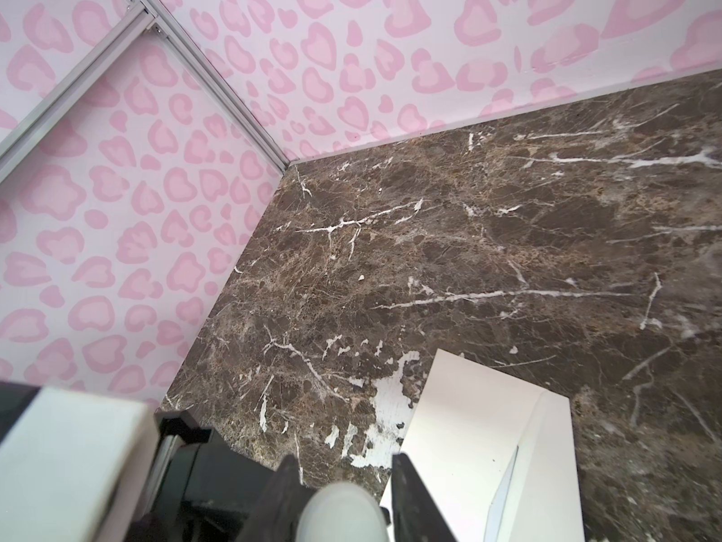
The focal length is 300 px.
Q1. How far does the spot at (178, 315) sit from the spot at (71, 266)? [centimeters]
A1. Best guess: 21.5cm.

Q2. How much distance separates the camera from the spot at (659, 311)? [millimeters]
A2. Roughly 283mm.

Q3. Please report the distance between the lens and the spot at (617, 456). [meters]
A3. Looks like 0.251m.

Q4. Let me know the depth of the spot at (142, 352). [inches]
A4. About 24.6in.

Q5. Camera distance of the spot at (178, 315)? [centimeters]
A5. The camera is 67.8cm from the spot at (178, 315).

